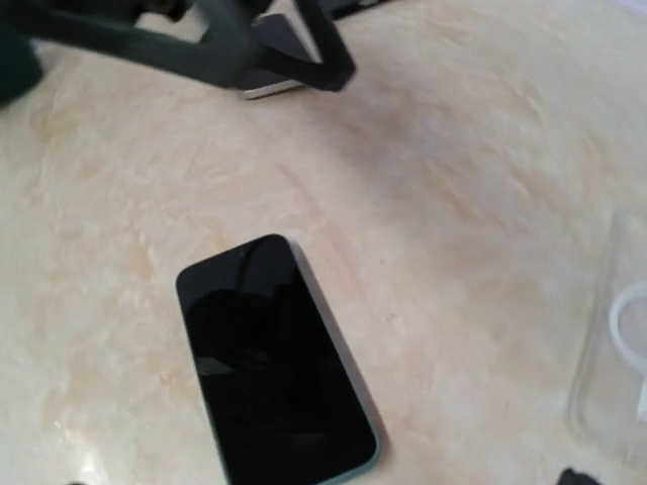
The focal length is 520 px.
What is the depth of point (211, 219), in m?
0.333
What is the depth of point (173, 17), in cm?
23.3
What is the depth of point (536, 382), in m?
0.235
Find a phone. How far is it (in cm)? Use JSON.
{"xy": [290, 421], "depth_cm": 23.1}
